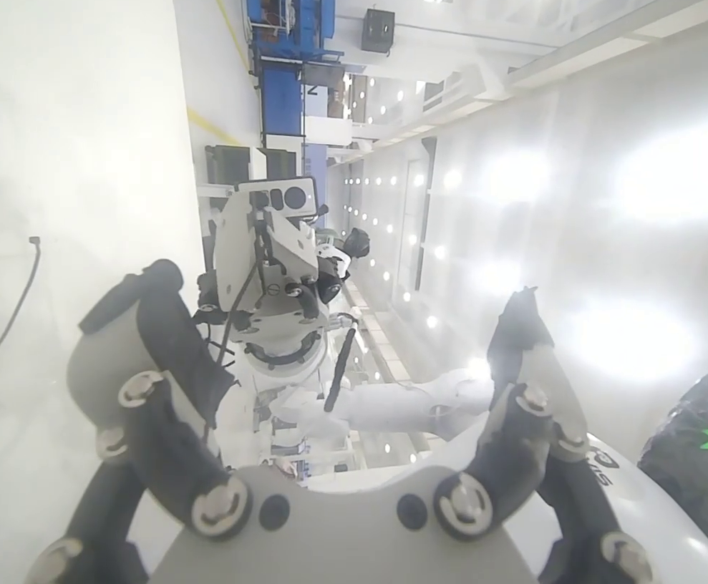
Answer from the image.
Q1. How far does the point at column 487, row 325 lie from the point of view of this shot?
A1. Roughly 4.04 m from the viewpoint.

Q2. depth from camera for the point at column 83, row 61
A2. The point at column 83, row 61 sits about 0.30 m away.

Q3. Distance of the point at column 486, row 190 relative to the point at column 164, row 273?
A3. Around 4.42 m, point to point.

